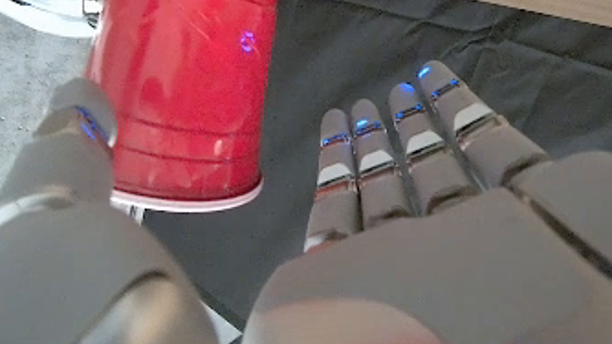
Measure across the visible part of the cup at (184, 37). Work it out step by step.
Physical size ≈ 6.8 cm
Edges: (102, 29), (271, 46)
Size in the image = √((271 − 102)² + (46 − 29)²) = 170 px
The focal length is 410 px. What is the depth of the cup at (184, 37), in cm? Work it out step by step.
Distance = focal length × physical size / size in the image = 410 × 6.8 / 170 = 16.4 cm
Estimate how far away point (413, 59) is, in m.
0.768
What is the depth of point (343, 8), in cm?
83.2
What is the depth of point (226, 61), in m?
0.168
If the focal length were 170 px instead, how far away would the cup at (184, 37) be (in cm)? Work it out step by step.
Distance = focal length × physical size / size in the image = 170 × 6.8 / 170 = 6.8 cm
